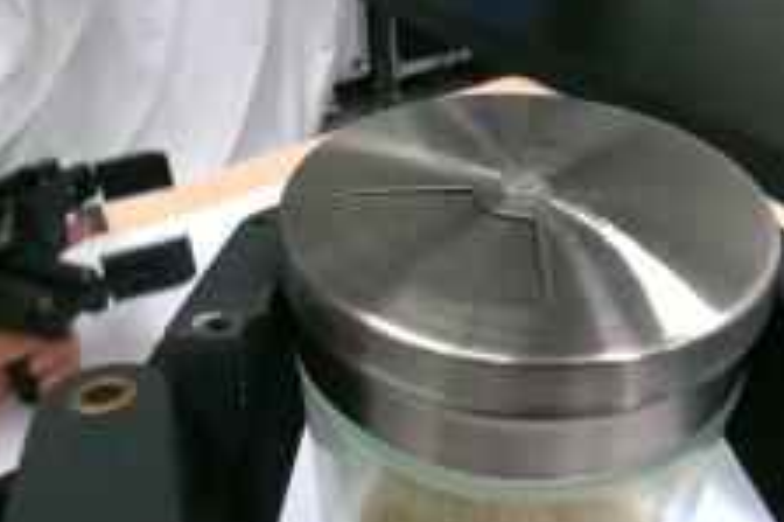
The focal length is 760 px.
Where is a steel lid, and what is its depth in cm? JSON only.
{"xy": [537, 239], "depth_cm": 7.7}
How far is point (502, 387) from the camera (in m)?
0.065
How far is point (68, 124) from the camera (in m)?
1.684
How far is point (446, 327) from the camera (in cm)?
6.6
